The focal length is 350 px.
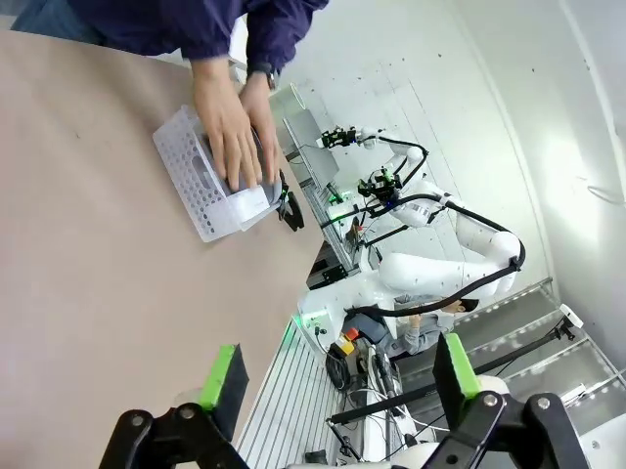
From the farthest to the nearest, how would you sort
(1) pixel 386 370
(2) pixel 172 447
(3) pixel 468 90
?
(3) pixel 468 90 → (1) pixel 386 370 → (2) pixel 172 447

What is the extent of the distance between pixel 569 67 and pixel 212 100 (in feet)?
6.773

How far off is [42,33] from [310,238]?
0.882m

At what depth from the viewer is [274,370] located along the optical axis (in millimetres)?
841

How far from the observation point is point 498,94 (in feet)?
8.223

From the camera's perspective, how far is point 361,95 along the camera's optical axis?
2871 millimetres

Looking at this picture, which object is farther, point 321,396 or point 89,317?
point 321,396

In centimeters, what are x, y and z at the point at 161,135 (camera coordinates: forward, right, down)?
(49.4, -23.1, -16.0)

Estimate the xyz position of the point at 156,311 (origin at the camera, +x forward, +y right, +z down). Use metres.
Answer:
(0.382, -0.182, 0.084)

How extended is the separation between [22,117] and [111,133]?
15.0 centimetres

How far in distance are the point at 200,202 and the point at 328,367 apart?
83.3 cm

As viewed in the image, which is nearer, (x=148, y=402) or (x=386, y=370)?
(x=148, y=402)

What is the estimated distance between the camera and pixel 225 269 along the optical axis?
1.842ft

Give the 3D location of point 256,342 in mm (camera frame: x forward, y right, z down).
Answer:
(555, -91, 167)

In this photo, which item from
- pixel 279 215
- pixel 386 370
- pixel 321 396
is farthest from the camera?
pixel 386 370

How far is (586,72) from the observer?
53.26 inches

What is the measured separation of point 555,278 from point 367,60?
8.937 ft

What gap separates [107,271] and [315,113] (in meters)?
2.935

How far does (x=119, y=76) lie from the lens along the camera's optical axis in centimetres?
46.5

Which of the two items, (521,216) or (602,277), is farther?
(521,216)

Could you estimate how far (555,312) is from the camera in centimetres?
273.4

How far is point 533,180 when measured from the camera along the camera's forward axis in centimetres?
263.0

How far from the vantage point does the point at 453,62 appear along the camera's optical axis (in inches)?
100.64
